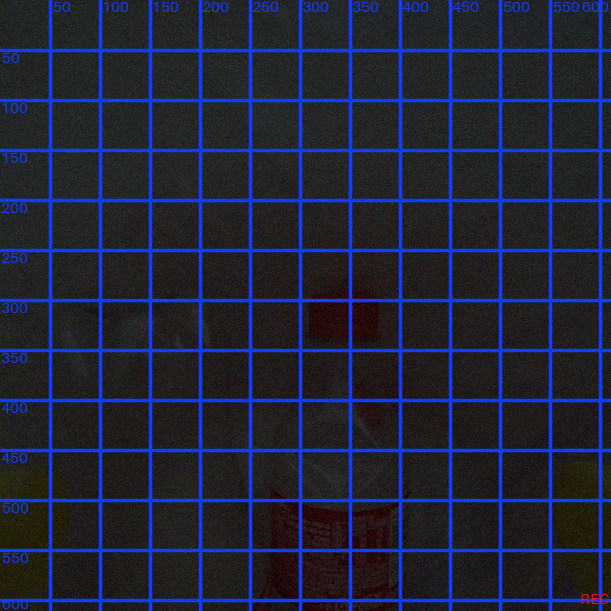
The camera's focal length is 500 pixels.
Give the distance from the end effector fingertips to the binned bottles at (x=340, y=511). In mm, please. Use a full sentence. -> The distance from the fingertips to the binned bottles at (x=340, y=511) is 113 millimetres.
